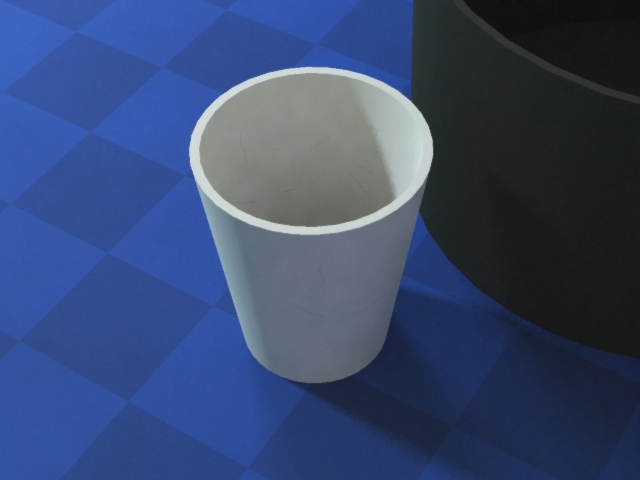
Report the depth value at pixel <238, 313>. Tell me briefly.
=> Pixel <238, 313> appears at a camera distance of 403 mm.
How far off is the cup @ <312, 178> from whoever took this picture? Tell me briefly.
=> The cup @ <312, 178> has a depth from the camera of 414 mm.
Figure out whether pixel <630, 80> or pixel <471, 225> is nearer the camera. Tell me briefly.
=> Looking at pixel <471, 225> and pixel <630, 80>, the camera sits closer to pixel <471, 225>.
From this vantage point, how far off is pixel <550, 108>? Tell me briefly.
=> Pixel <550, 108> has a depth from the camera of 353 mm.
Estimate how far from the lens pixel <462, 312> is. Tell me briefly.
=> The z-distance from the camera to pixel <462, 312> is 431 mm.
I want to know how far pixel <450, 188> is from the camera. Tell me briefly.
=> The depth of pixel <450, 188> is 422 mm.
